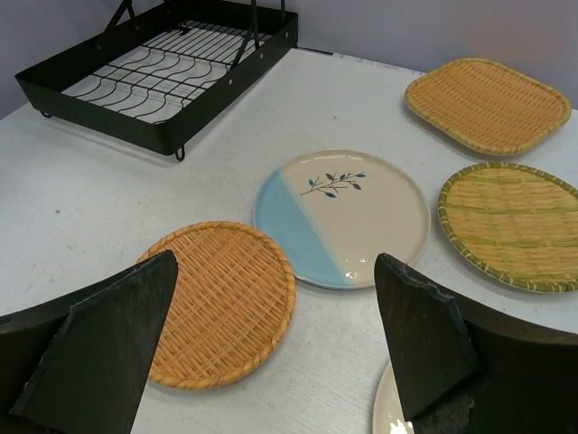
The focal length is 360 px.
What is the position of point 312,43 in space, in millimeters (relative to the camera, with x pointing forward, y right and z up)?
(701, 47, 355)

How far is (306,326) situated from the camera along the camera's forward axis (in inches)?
13.77

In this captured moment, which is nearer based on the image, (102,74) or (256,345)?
(256,345)

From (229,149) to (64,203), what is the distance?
232mm

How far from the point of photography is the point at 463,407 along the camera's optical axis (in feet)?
0.246

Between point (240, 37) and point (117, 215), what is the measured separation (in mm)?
468

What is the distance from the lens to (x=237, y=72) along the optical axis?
0.545 metres

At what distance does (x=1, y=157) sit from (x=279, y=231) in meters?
0.451

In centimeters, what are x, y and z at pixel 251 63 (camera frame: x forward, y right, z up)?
(57.1, -6.1, 25.6)

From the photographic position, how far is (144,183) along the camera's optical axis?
1.572ft

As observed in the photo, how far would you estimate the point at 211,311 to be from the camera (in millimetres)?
353

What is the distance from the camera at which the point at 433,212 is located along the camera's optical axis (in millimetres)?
428

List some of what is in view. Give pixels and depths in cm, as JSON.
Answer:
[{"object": "rack", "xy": [154, 81], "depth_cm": 60.9}, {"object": "round woven orange plate", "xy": [226, 298], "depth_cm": 36.1}, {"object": "cream-blue plate", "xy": [348, 217], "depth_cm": 42.0}]

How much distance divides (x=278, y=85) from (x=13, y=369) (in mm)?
603

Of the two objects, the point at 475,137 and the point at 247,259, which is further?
the point at 475,137

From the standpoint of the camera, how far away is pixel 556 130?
0.506 meters

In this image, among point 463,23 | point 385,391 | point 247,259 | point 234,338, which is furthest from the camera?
point 463,23

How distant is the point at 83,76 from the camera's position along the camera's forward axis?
611mm
